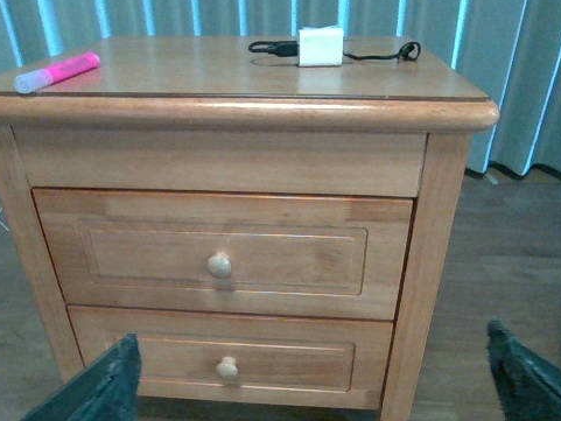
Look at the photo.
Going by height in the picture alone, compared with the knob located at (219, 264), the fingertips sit lower.
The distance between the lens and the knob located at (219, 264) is 46.1 centimeters.
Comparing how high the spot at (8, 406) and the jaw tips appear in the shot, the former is lower.
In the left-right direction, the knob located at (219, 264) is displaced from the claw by 5.8 centimeters left.
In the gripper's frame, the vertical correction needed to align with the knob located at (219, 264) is 18.1 centimeters down.
